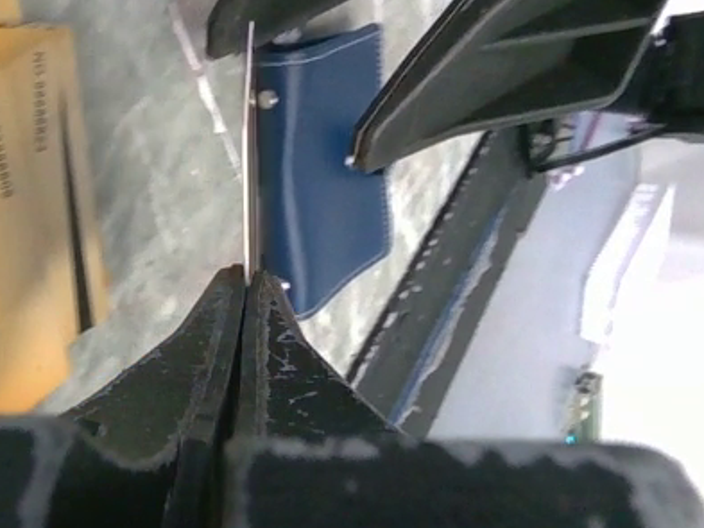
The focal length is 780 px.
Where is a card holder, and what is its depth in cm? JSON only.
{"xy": [325, 201], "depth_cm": 30.4}
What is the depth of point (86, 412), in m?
0.082
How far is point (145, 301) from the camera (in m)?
0.252
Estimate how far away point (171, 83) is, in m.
0.244
